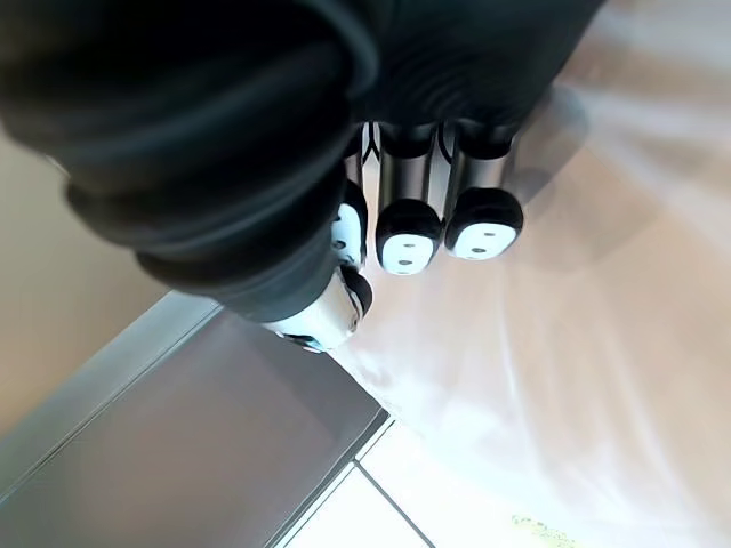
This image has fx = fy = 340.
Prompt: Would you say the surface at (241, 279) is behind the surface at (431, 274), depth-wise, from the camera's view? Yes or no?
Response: No.

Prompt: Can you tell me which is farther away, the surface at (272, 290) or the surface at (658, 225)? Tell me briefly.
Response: The surface at (658, 225), by depth.

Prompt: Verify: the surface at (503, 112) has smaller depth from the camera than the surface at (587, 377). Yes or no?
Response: Yes.

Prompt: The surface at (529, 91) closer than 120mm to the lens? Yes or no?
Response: Yes.

